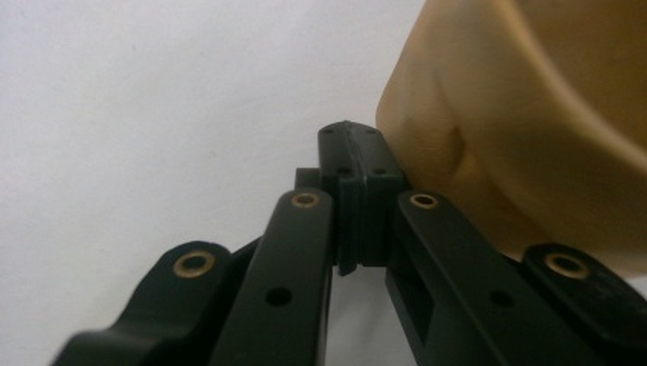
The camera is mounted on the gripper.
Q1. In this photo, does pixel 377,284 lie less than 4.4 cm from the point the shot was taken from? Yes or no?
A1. No

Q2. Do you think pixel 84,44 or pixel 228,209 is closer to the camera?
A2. pixel 228,209

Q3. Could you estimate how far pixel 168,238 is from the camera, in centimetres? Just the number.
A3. 10.8

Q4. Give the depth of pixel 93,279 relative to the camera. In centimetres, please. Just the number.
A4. 10.4

